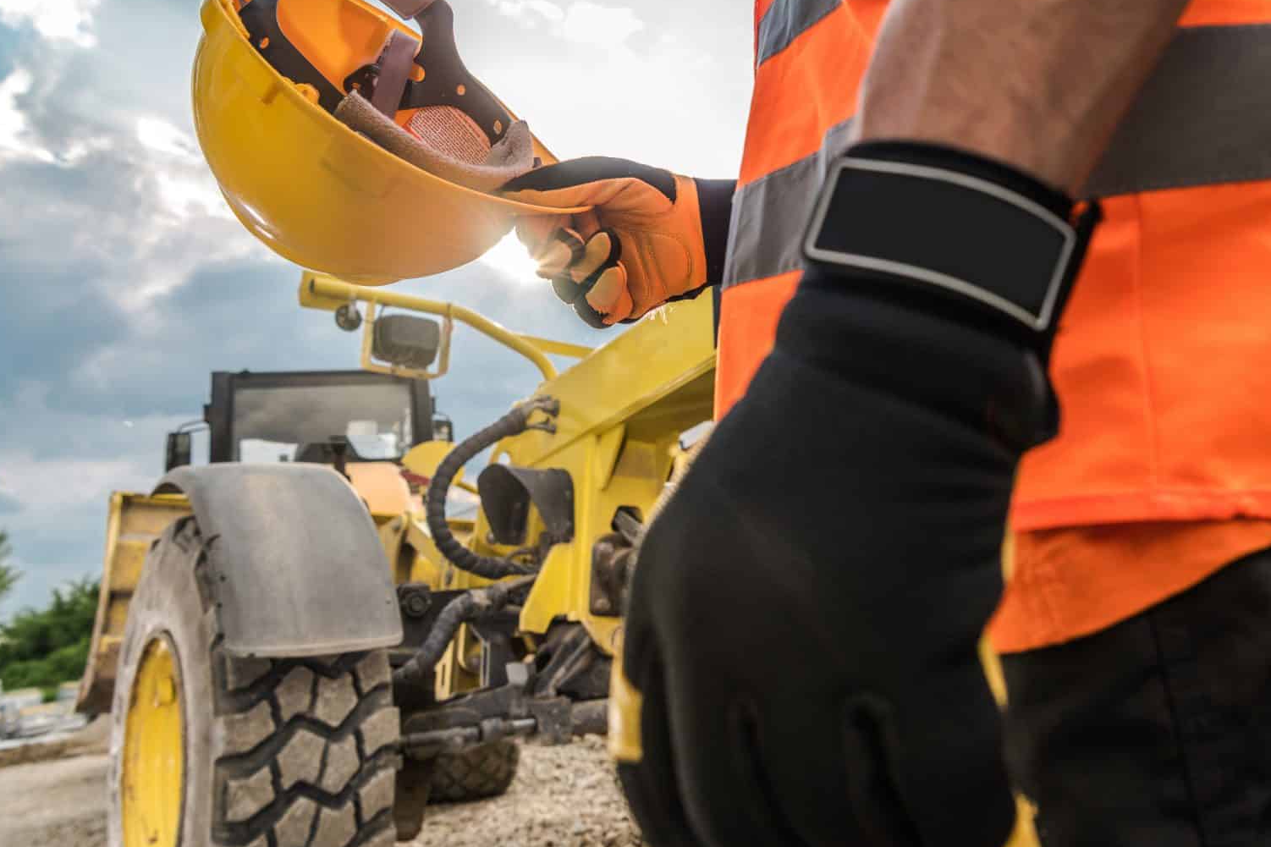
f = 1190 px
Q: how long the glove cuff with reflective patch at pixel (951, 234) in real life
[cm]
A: 7.6
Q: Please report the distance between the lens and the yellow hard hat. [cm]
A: 75.3
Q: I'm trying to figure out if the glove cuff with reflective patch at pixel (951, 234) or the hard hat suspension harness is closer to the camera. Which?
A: glove cuff with reflective patch
